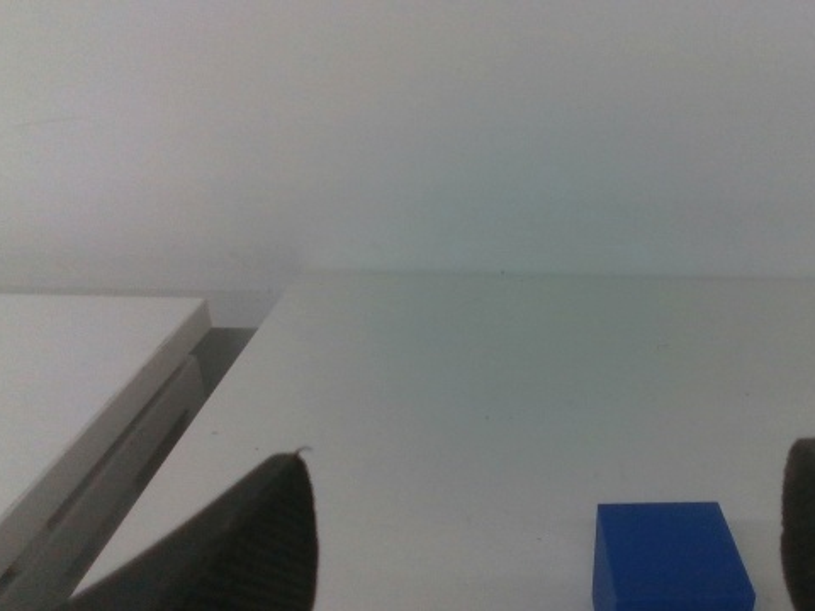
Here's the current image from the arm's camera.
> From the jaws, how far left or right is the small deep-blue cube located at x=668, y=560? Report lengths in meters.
right: 0.05 meters
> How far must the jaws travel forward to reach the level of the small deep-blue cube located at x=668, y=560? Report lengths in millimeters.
about 135 millimeters
